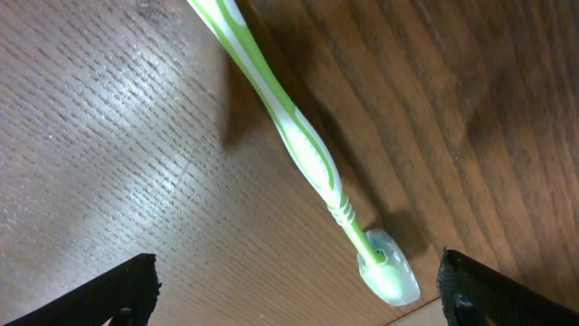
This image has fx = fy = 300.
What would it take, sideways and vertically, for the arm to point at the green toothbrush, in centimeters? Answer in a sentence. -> To line the gripper up with the green toothbrush, it should move 4.3 cm to the right and 2.9 cm down.
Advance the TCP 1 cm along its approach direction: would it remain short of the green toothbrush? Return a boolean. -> True
